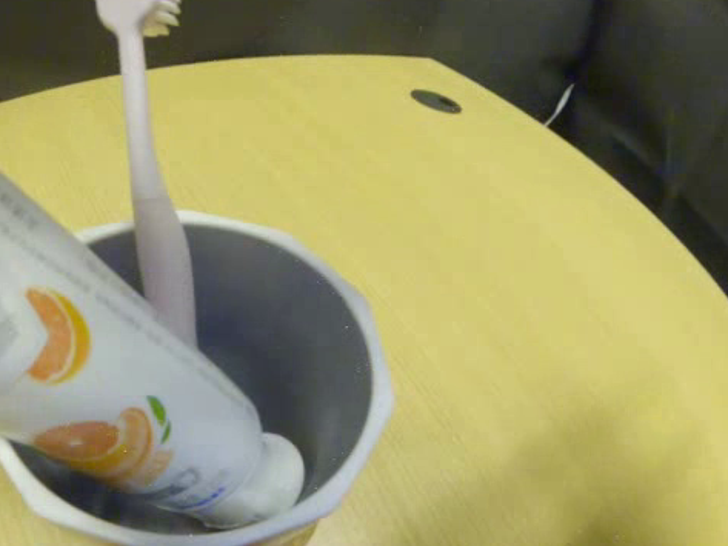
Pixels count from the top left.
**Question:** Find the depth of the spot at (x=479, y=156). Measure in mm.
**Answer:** The depth is 439 mm.

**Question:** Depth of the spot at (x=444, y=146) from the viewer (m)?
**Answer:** 0.429 m or so.

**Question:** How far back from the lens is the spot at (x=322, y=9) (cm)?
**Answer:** It's about 50.5 cm away.

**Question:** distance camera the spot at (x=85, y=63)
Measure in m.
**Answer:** Looks like 0.404 m.

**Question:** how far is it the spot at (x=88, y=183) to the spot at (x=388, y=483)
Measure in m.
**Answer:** Roughly 0.267 m.

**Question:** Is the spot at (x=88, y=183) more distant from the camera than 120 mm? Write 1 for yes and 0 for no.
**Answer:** 1

